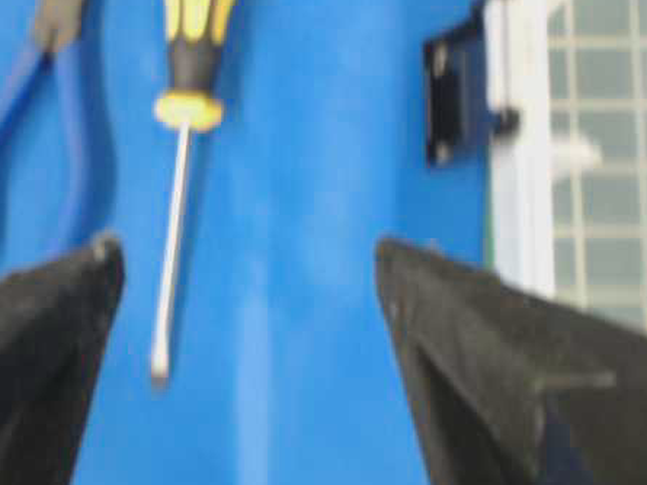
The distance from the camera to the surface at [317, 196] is 33.7 centimetres.
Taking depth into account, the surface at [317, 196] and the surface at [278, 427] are 8.2 centimetres apart.
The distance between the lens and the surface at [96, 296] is 13.8 centimetres.
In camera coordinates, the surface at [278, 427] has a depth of 32.9 centimetres.
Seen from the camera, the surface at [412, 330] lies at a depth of 13.7 centimetres.
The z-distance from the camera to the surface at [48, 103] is 34.0 centimetres.
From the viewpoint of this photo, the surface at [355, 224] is 33.6 centimetres away.
